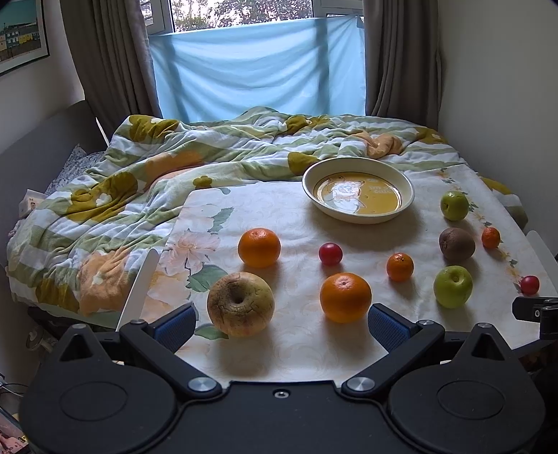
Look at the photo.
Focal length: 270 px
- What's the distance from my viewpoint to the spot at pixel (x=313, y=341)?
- 27.6 centimetres.
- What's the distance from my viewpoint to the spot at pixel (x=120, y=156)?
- 102.4 centimetres.
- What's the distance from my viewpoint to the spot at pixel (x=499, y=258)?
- 33.0 centimetres.
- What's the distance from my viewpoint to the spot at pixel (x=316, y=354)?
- 26.4 centimetres.
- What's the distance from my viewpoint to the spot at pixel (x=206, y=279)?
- 35.8 centimetres.
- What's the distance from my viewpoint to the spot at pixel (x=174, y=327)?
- 11.5 centimetres.
